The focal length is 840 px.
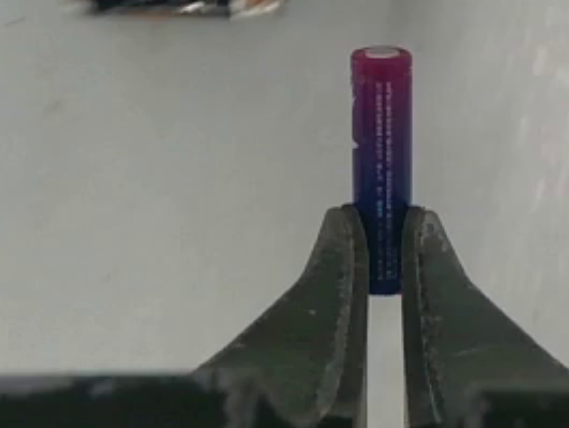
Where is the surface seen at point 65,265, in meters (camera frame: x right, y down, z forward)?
(-0.049, 0.011, 0.201)

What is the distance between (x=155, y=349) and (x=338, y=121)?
0.237 ft

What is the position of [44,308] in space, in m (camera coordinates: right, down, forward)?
(-0.055, 0.021, 0.206)

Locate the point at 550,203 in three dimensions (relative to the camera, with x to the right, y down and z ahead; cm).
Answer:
(5.7, -0.2, 17.7)

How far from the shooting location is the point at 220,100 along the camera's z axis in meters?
0.178

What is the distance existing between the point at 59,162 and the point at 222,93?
0.132 feet

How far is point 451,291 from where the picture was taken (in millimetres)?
104

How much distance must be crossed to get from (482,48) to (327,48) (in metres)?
0.031

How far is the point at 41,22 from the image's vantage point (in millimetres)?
177

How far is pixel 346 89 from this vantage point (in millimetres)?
173

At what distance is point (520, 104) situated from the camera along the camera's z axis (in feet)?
0.552

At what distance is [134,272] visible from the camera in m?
0.199

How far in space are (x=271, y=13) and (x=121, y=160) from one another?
0.047m

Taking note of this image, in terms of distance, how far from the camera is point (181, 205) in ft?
0.623

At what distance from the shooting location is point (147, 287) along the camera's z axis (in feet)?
0.656

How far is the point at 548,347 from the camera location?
192 mm

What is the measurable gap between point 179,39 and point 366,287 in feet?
0.284
